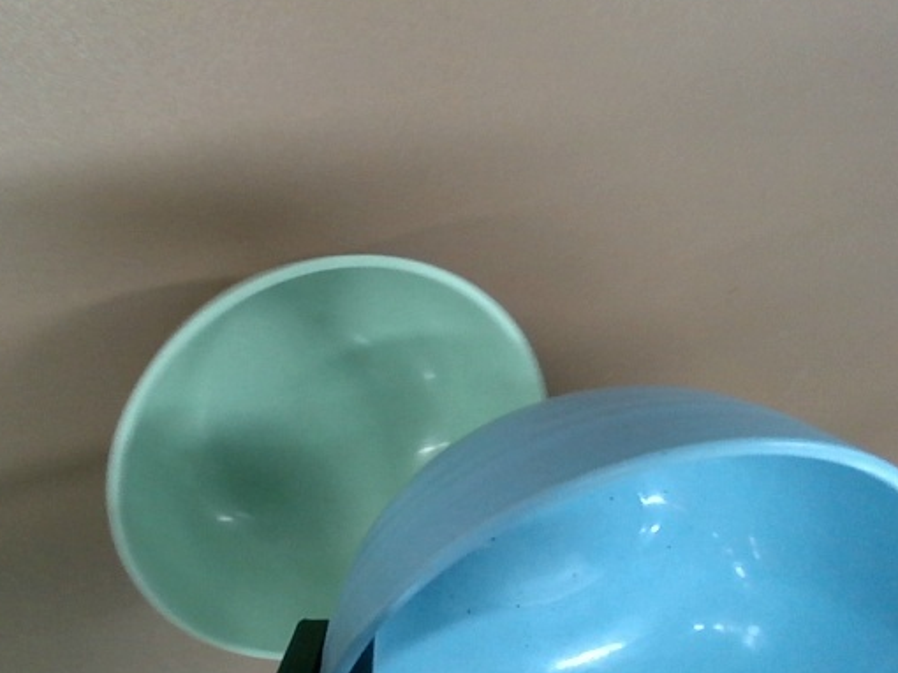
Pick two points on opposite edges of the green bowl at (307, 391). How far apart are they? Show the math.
True size ≈ 13.5 cm
Opposite edges: (141, 587), (449, 273)
Size in the image = √((449 - 141)² + (587 - 273)²) = 440 px
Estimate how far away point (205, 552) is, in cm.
24.2
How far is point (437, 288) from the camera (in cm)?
21.1
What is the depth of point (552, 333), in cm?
27.9
